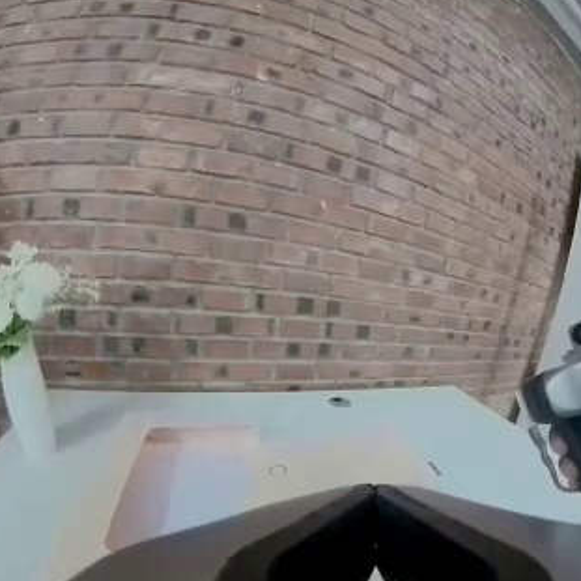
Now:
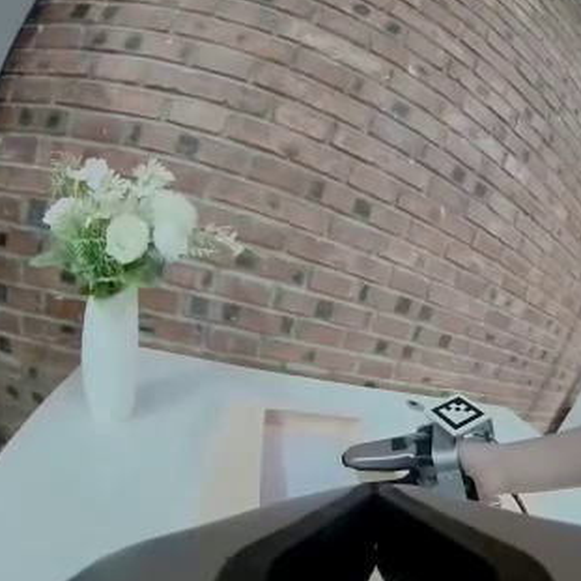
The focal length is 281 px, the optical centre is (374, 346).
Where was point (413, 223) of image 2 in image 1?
[295, 223]
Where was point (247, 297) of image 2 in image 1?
[149, 328]
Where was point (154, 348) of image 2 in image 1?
[80, 389]
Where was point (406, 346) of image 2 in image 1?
[321, 344]
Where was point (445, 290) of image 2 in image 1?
[349, 281]
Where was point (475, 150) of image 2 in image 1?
[348, 135]
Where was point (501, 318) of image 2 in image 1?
[423, 297]
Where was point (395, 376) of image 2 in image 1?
[318, 375]
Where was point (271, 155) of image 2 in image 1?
[142, 196]
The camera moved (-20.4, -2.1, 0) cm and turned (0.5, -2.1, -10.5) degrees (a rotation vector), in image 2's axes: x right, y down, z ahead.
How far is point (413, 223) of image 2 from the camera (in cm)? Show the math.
Same point in image 1: (295, 223)
Lens distortion: too large to triangulate
Depth by eye ~ 63.2 cm
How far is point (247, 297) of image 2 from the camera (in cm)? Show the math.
Same point in image 1: (149, 328)
Lens distortion: too large to triangulate
Depth by eye ~ 55.6 cm
